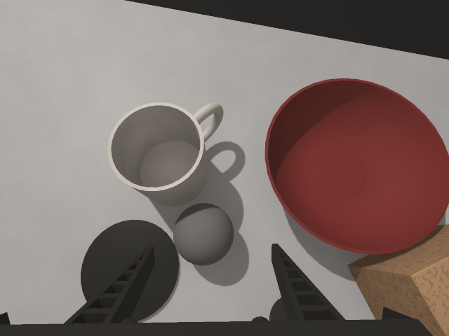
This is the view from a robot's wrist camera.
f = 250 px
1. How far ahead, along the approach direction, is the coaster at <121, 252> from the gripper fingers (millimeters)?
103
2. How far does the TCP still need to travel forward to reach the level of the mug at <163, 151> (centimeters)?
16.0
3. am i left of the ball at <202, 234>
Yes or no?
no
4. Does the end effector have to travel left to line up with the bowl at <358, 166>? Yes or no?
no
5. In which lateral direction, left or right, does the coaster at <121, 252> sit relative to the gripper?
left
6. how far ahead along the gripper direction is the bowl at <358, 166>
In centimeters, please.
15.5
